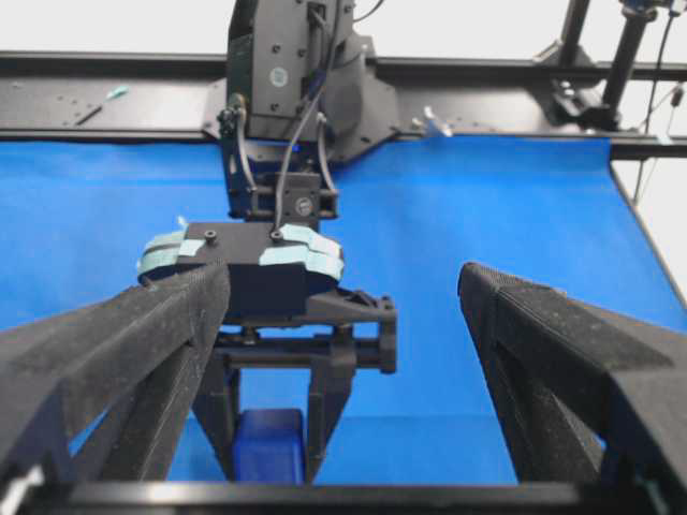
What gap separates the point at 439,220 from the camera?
0.627 metres

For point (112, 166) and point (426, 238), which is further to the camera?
point (112, 166)

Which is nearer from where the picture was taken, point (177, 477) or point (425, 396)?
point (177, 477)

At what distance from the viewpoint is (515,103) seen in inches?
31.29

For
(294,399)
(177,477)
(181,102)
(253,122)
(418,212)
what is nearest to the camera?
(253,122)

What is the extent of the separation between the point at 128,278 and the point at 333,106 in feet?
0.830

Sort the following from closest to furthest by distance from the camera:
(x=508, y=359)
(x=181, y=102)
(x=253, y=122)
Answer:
(x=508, y=359)
(x=253, y=122)
(x=181, y=102)

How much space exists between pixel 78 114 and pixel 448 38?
482mm

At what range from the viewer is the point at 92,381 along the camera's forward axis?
0.096 metres

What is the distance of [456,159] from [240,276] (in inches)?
17.08

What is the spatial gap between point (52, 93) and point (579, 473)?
2.566 feet

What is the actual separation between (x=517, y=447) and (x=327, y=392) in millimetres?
209

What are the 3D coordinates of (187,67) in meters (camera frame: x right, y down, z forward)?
(-0.173, -0.222, 0.815)

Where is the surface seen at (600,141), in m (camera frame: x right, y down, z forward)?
(0.269, -0.112, 0.684)

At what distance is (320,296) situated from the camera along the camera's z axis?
314 mm

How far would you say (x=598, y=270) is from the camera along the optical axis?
58.5 centimetres

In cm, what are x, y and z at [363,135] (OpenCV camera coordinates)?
(3.1, -11.6, 68.0)

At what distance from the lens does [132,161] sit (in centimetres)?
67.0

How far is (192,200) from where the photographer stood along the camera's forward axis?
63.4 cm

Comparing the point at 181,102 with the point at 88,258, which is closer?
the point at 88,258

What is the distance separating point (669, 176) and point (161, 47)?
61.5 cm

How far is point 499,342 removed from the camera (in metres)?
0.139

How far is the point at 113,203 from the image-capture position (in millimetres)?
627
